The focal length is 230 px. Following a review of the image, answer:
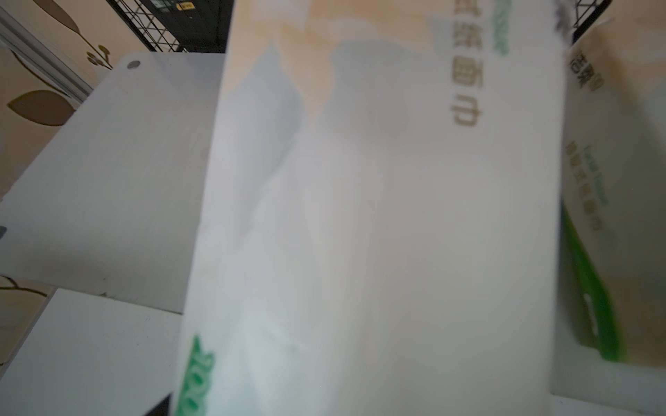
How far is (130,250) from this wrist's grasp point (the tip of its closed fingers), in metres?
0.14

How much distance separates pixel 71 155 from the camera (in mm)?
187

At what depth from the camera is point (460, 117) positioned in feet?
0.18

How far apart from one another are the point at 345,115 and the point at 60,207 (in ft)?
0.75

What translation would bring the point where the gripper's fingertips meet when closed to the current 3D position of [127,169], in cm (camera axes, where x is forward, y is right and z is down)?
(8.1, -15.9, -7.5)

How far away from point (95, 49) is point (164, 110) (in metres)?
0.38

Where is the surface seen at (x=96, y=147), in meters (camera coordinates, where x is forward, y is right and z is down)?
(0.189, -0.196, -0.043)

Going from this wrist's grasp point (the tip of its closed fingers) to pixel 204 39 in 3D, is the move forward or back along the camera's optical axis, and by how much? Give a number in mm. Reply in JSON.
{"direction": "forward", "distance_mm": 85}

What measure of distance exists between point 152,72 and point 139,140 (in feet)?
0.26

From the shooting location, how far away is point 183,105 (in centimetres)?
20.2

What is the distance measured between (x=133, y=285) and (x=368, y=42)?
0.17 m

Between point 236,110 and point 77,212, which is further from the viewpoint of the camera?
point 77,212

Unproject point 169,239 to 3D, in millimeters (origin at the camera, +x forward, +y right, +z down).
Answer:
(148, -107, 21)

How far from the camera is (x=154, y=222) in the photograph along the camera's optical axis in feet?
0.51

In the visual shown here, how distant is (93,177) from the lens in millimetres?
175

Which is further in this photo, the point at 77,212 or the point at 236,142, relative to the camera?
the point at 77,212

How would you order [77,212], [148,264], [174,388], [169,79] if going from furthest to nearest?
1. [169,79]
2. [77,212]
3. [148,264]
4. [174,388]

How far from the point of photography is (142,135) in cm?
19.1

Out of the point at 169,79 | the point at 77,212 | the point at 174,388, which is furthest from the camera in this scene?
the point at 169,79

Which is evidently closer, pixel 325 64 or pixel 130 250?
pixel 325 64

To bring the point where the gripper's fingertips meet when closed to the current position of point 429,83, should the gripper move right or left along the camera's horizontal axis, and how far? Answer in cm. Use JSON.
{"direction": "right", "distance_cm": 2.1}

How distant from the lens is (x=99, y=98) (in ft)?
0.71

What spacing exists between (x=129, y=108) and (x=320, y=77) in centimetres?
24.1

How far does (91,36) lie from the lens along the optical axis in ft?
1.26

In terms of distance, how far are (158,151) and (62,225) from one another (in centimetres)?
7.4

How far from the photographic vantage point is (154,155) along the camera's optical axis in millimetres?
180

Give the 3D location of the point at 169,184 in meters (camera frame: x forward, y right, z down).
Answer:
(0.167, -0.120, -0.013)
